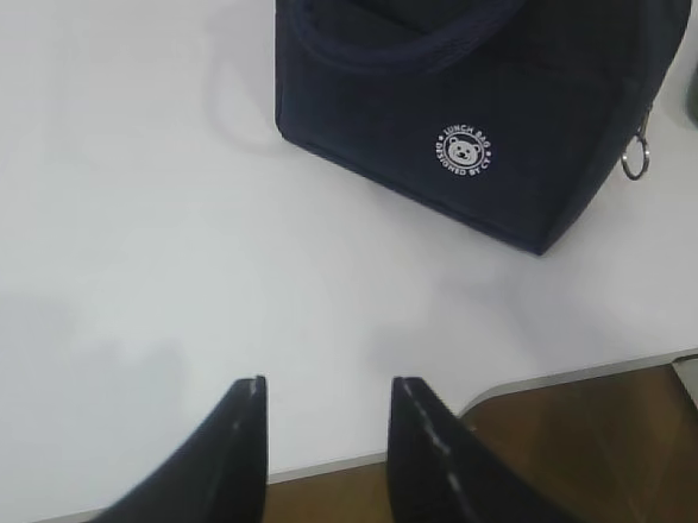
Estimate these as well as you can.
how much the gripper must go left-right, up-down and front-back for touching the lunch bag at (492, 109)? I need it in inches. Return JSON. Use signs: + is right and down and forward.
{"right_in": 3.1, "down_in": -1.8, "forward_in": 7.5}
